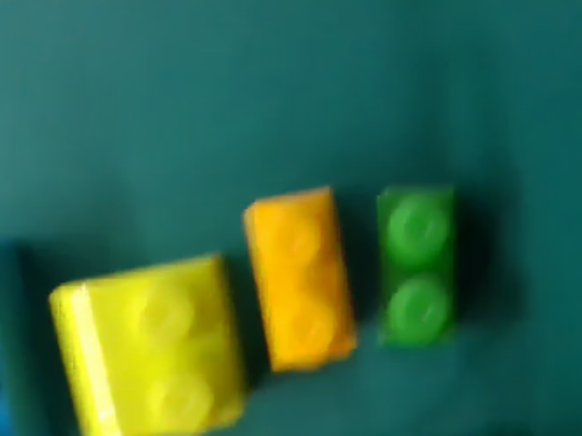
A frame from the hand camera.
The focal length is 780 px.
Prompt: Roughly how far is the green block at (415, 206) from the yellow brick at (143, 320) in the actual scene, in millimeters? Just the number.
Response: 106

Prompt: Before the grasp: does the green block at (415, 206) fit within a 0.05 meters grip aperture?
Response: yes

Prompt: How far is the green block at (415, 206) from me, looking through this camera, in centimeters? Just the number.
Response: 29.3

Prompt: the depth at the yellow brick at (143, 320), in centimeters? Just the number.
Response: 27.4

